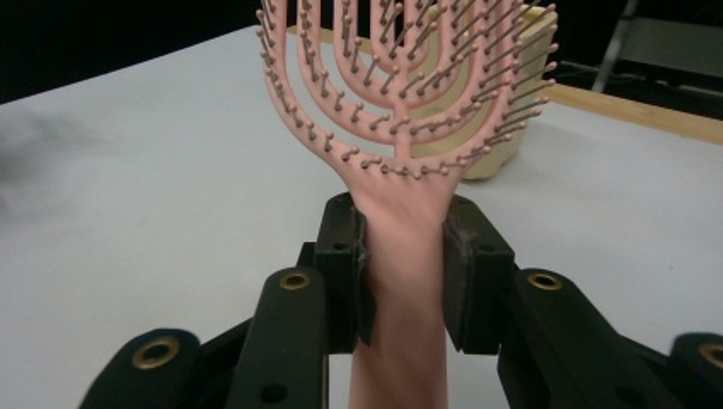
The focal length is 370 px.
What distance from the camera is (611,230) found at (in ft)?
0.802

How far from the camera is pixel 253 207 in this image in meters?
0.275

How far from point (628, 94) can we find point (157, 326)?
6.680 feet

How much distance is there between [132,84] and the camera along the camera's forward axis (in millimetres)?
444

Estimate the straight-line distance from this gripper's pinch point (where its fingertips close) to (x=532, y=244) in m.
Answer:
0.163

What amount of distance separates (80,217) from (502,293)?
30.9cm

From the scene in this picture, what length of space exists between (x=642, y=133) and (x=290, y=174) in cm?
31.3

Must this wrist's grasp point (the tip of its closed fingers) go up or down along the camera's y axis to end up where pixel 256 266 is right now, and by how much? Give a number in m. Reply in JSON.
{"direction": "down", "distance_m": 0.030}

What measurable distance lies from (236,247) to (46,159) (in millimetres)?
229

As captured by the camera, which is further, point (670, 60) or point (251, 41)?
point (670, 60)

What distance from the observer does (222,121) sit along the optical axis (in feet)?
1.218

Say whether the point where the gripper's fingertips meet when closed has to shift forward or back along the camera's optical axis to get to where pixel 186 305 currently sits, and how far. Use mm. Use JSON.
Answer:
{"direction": "forward", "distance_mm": 102}

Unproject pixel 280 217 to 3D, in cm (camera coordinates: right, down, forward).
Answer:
(-5.7, 0.9, 26.6)

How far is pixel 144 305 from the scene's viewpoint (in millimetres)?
215

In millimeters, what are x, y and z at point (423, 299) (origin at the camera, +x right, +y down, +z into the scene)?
(14, 21, 83)

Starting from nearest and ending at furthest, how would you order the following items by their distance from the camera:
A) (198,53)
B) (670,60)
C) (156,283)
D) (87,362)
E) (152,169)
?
1. (87,362)
2. (156,283)
3. (152,169)
4. (198,53)
5. (670,60)

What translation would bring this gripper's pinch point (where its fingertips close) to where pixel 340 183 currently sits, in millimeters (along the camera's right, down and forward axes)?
(-25, -26, 181)

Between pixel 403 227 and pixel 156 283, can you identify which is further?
pixel 156 283

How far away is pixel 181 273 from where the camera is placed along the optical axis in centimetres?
23.2

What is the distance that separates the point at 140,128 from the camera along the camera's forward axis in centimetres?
36.7

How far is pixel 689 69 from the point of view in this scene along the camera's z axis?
1301mm

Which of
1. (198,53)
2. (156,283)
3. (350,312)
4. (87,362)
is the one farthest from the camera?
(198,53)

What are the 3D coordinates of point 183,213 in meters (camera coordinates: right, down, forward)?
(-0.130, 0.006, 0.272)

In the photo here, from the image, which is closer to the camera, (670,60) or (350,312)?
(350,312)

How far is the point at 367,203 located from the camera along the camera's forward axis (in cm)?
7.8

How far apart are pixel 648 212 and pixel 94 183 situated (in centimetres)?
42.4

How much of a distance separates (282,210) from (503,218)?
158mm
